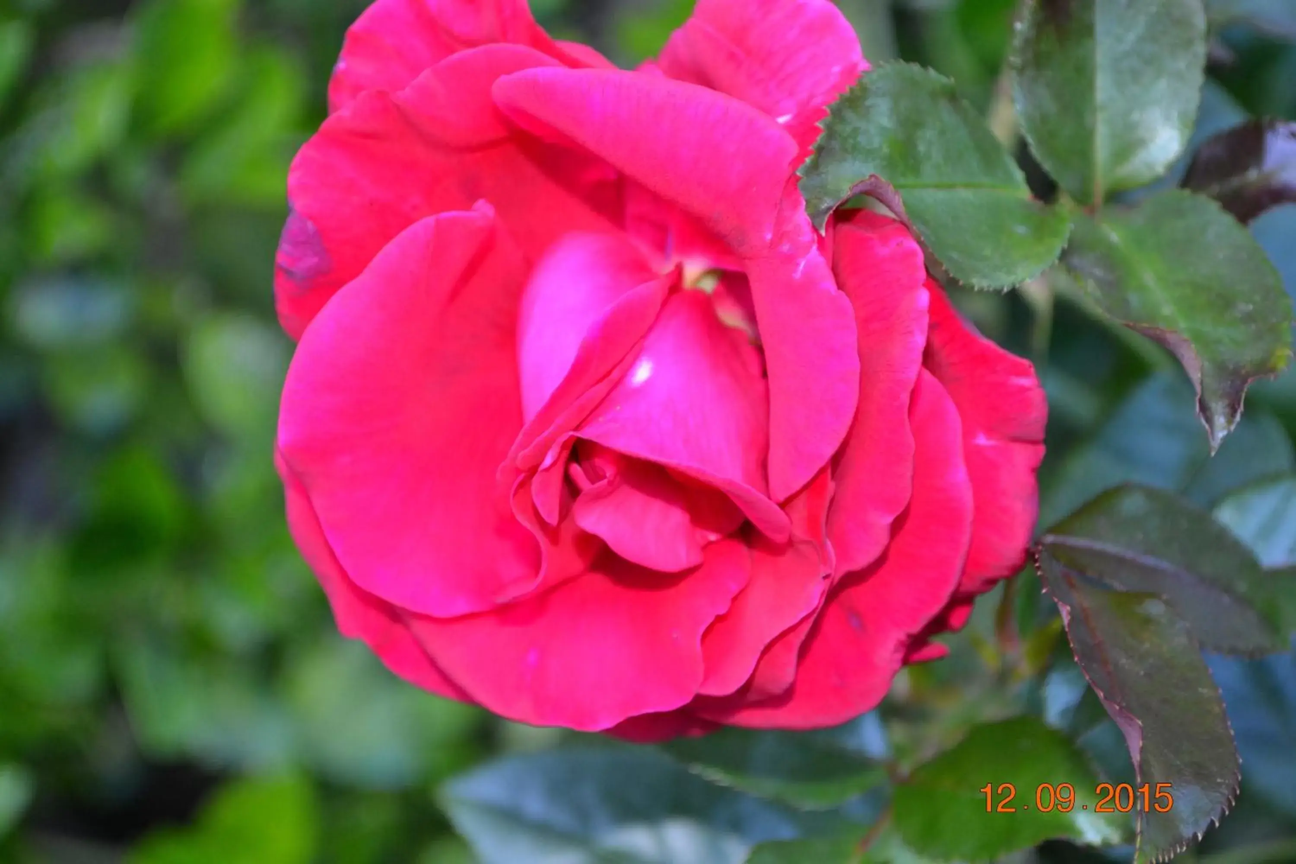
The rose petal at x=735, y=209 lies at roughly 0.205 meters from the camera.
Looking through the camera, the green leaf at x=933, y=178 is about 0.223 meters away.
In this image, the depth of the spot at pixel x=814, y=120 is roughly 0.212 meters.
The estimated depth of the spot at pixel x=1152, y=674 from the camera is 0.222 meters.
The 3D distance between the rose petal at x=735, y=209 and the green leaf at x=933, y=178 comes to 0.033 meters.
The spot at pixel x=932, y=102 appears at a camera distance of 0.225 meters.
The spot at pixel x=692, y=48 and the spot at pixel x=814, y=120 sit about 0.020 meters from each other.
